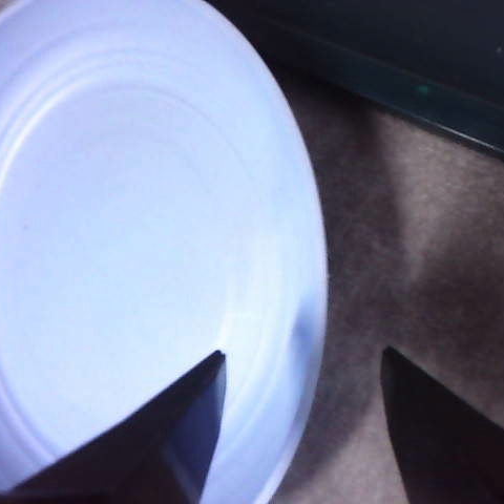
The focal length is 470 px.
Query: Alignment to the plate seen at (x=142, y=226), two components please: lateral and vertical. Measure in inches.
Result: left 2.3 inches, up 0.8 inches
Query: How far does the camera sit from the plate seen at (x=142, y=226), in inches?
Result: 6.7 inches
